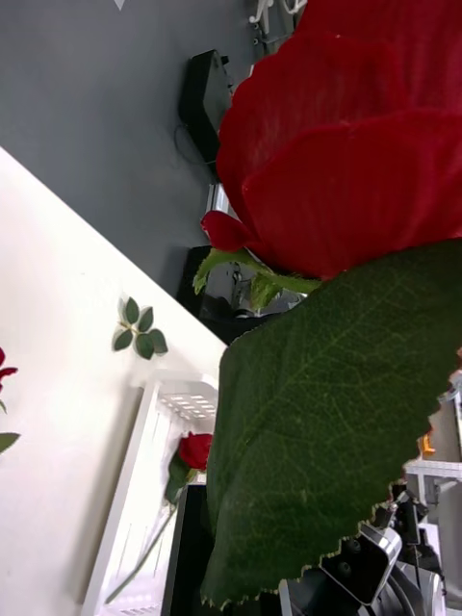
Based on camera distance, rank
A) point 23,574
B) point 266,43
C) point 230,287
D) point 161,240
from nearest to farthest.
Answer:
point 23,574, point 161,240, point 230,287, point 266,43

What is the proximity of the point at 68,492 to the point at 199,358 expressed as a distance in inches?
16.46

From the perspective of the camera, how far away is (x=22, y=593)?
42.4 cm

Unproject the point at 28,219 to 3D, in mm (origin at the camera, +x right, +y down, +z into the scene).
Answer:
(-248, -109, 463)

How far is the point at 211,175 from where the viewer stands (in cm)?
282.1

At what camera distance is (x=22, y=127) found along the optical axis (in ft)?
4.381

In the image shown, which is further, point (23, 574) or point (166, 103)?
point (166, 103)

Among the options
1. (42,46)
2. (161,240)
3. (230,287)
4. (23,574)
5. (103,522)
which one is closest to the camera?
(23,574)

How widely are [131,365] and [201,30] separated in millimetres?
3077

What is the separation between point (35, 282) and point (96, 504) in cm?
32.7

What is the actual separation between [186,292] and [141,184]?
25.65 inches

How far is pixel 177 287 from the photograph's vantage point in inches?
89.55

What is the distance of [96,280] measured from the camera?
1.868 feet

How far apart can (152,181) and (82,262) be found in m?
1.679

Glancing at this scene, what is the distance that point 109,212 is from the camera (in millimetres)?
1740

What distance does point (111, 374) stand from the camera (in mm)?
586

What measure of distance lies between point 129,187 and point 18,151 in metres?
0.621

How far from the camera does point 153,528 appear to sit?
0.641 metres

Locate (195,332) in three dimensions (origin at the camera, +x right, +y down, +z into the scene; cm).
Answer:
(-7.5, 5.5, 85.7)

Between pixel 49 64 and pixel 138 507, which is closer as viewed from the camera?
pixel 138 507

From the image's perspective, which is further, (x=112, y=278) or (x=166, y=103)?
(x=166, y=103)

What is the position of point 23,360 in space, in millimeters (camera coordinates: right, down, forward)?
(-244, 62, 445)

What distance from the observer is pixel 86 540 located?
51.5 centimetres
